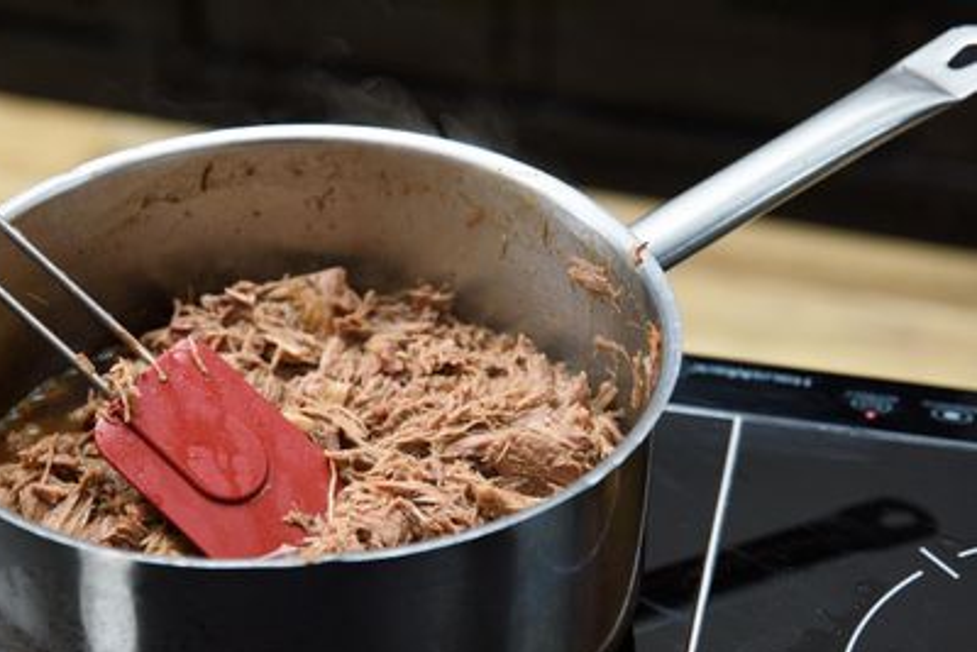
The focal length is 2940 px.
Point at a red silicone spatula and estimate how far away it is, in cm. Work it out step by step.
Location: (213, 455)
Opposite edges: (135, 391), (301, 531)
Apparent span = √((301 − 135)² + (531 − 391)²) = 217 px
Real span ≈ 5.6 cm
Distance = focal length × real span ÷ apparent span = 2940 × 5.6 ÷ 217 = 75.9 cm
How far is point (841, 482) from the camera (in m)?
0.833
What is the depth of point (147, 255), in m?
0.848
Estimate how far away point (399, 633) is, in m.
0.689
